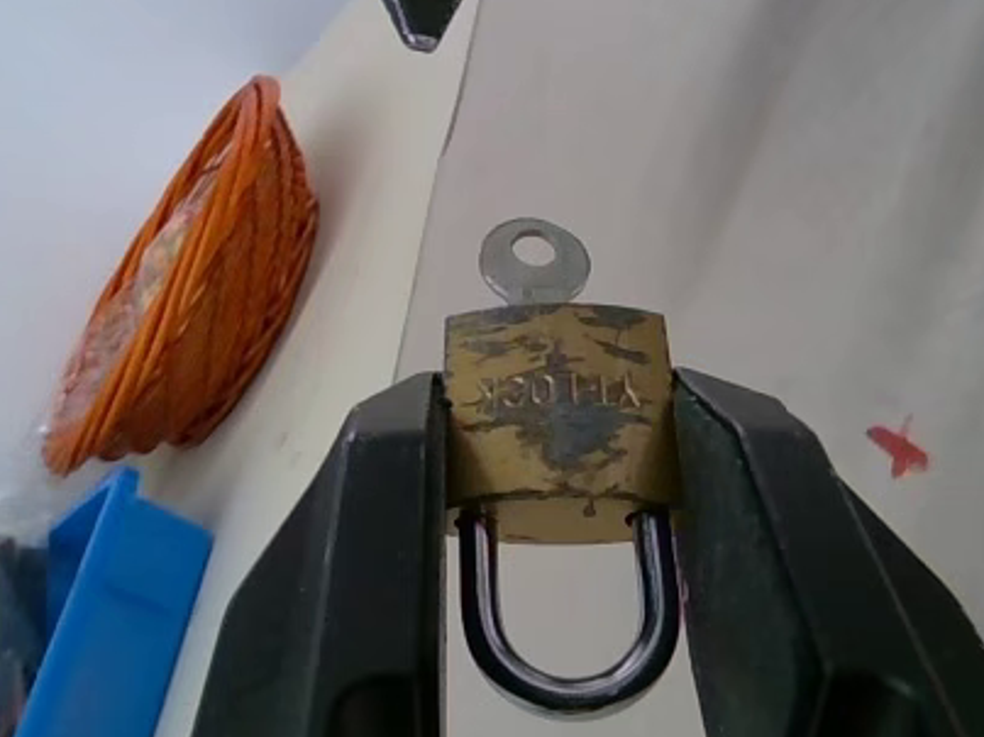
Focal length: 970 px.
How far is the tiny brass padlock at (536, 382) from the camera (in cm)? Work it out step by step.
Physical span ≈ 2.1 cm
Endpoints: (448, 386), (670, 377)
Span in pixels = √((670 − 448)² + (386 − 377)²) = 222 px
Depth = focal length × physical span / span in pixels = 970 × 2.1 / 222 = 9.2 cm
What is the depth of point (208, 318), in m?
0.498
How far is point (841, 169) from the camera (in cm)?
22.6
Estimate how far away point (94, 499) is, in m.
0.488
